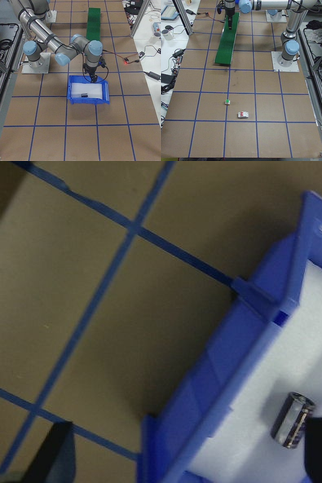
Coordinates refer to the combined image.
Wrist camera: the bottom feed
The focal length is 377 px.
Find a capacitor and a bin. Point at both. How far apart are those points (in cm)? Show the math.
Capacitor: pixel (293, 420), depth ≈ 40.6 cm
Bin: pixel (218, 386), depth ≈ 31.0 cm
Gap across the image ≈ 11.4 cm
Depth gap = 40.6 - 31.0 = 9.6 cm
Distance = √(gap across the image² + depth gap²) = √(11.4² + 9.6²) = 14.9 cm
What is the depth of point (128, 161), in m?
0.362
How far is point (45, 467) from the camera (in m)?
0.113
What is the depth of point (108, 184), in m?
0.366
